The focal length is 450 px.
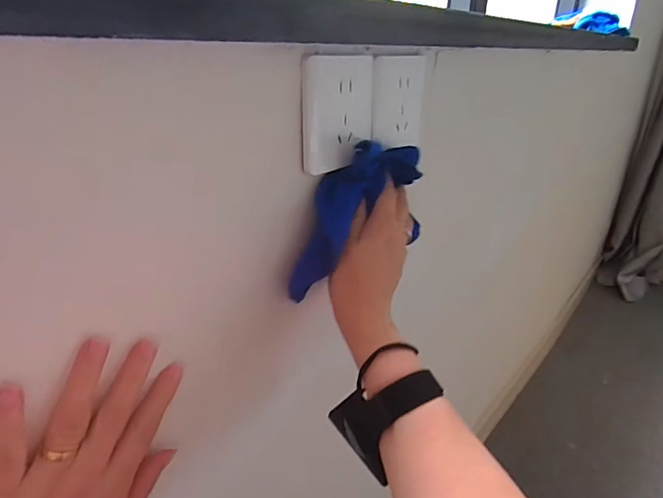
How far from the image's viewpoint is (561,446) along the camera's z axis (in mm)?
1028

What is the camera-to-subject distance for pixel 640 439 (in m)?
1.047

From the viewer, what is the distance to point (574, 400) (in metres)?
1.145

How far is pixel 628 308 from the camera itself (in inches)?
59.97

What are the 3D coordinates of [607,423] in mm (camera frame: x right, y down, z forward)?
(668, 421, 1077)

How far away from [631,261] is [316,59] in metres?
1.830

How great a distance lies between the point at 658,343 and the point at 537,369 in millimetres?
545

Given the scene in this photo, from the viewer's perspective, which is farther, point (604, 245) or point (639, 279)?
point (604, 245)

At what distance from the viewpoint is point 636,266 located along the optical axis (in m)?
1.682

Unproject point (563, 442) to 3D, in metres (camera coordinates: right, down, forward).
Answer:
(0.539, 0.451, 1.036)

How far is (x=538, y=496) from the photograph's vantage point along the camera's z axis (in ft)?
2.937

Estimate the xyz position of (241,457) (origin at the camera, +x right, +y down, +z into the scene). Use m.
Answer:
(-0.160, 0.371, 0.790)

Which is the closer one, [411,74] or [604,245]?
[411,74]

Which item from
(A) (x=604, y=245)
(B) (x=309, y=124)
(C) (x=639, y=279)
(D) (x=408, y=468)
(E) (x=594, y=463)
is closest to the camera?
(D) (x=408, y=468)

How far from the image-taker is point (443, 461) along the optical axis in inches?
11.17

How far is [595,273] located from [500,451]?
3.606ft

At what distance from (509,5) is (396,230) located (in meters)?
1.128

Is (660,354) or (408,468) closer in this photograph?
(408,468)

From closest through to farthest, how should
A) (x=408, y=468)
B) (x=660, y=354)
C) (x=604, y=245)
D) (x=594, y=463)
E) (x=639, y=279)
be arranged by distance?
(x=408, y=468), (x=594, y=463), (x=660, y=354), (x=639, y=279), (x=604, y=245)

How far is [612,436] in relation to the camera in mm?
1050

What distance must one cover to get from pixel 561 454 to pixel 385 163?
0.954 metres

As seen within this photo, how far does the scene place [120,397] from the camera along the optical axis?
0.266 meters

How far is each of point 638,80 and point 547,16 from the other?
0.685 meters
